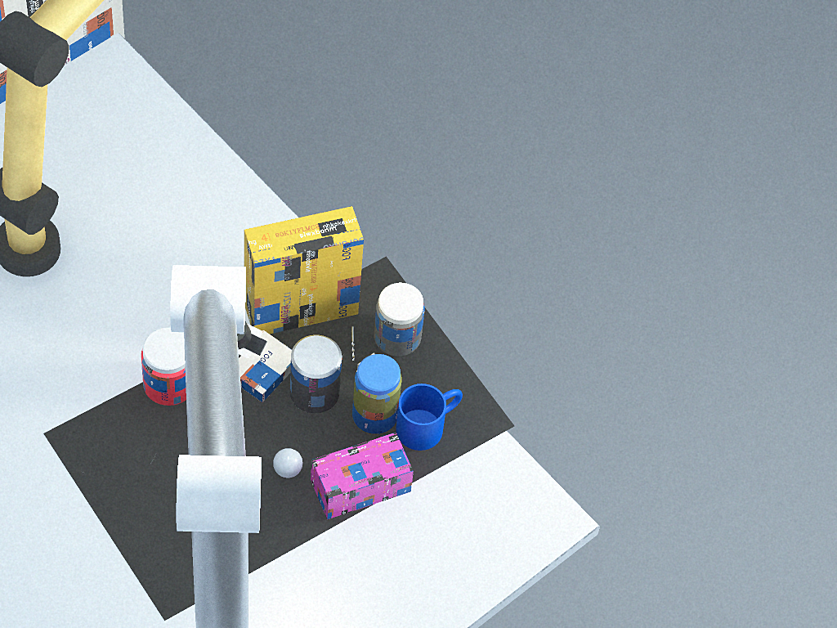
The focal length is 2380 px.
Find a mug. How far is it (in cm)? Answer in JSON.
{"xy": [423, 415], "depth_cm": 353.2}
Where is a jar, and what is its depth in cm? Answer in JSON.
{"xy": [377, 394], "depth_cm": 341.2}
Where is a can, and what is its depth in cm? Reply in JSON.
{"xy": [315, 374], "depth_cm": 343.5}
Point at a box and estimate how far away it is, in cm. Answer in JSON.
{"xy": [361, 475], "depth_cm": 340.3}
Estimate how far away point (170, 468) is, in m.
3.464
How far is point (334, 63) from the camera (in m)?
4.645
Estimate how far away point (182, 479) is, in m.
2.712
